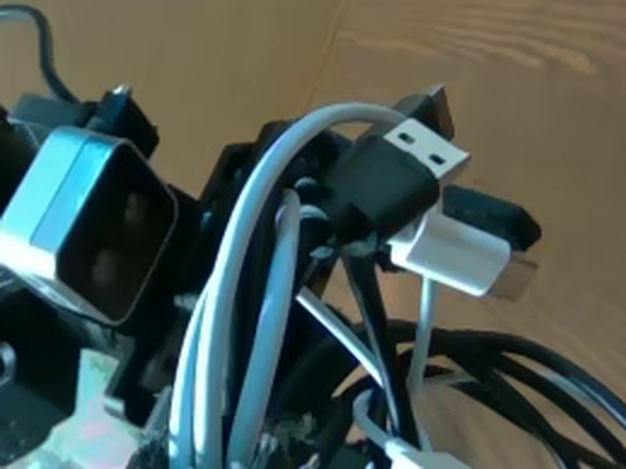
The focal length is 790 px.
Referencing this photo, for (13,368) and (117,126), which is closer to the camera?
(117,126)

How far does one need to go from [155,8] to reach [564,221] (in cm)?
59.7

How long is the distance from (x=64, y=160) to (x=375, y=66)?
2.318 ft

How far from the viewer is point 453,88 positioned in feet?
2.353

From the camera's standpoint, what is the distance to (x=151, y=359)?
0.800 feet

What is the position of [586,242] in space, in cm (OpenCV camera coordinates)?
(16.6, 0.5, 51.7)

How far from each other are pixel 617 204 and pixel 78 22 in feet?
2.190

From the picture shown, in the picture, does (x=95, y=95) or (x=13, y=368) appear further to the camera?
(x=95, y=95)

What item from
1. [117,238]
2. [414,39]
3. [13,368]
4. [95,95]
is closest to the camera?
[117,238]

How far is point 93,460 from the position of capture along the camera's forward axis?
1.091m

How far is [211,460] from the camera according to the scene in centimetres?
8.8

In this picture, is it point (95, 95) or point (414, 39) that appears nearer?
point (414, 39)

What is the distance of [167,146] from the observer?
991mm

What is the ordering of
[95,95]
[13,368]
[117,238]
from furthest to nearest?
1. [95,95]
2. [13,368]
3. [117,238]

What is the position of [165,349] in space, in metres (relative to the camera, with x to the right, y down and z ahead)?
(-0.047, 0.036, 0.244)

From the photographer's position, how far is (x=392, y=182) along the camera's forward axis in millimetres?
228

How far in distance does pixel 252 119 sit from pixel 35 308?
2.394ft

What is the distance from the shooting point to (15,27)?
895mm

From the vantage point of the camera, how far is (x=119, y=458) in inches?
43.33

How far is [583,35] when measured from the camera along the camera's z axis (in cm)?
57.5

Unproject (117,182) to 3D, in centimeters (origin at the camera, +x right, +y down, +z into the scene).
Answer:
(-5.3, -1.4, 20.5)

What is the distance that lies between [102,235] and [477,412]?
0.410 m
